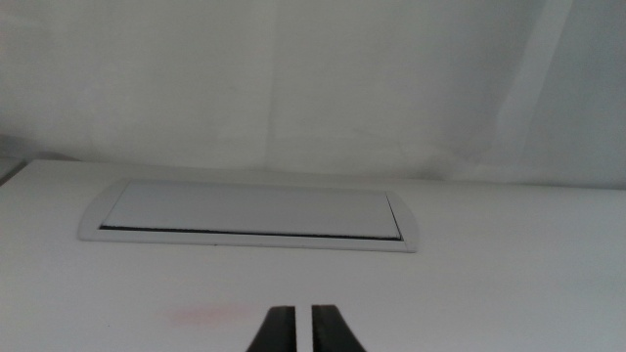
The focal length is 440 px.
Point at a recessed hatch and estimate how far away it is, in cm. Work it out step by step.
Position in the image: (147, 210)
Edge pixels: (88, 209), (413, 220)
Size in the image = sqrt((413 - 88)^2 + (220 - 209)^2) = 325 px
Real size: about 34.5 cm
Distance = focal length * real size / size in the image = 440 * 34.5 / 325 = 46.7 cm
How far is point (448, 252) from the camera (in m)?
0.445
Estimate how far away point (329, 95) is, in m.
0.520
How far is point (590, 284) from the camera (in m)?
0.418
